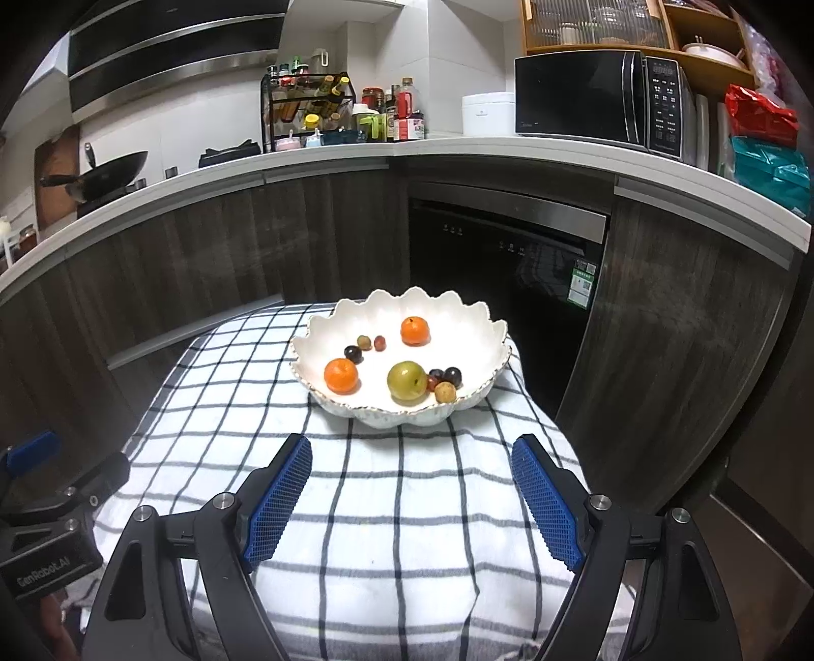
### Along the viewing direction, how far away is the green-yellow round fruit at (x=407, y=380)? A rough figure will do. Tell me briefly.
Looks like 0.36 m.

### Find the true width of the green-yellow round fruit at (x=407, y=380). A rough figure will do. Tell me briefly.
It's about 0.05 m across.

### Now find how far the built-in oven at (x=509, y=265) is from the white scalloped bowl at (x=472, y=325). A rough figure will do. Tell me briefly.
Best guess: 0.26 m.

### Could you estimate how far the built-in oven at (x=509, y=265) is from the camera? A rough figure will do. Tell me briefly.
Maybe 0.63 m.

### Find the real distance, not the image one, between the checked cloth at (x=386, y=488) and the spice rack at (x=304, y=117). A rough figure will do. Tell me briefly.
It comes to 1.28 m.

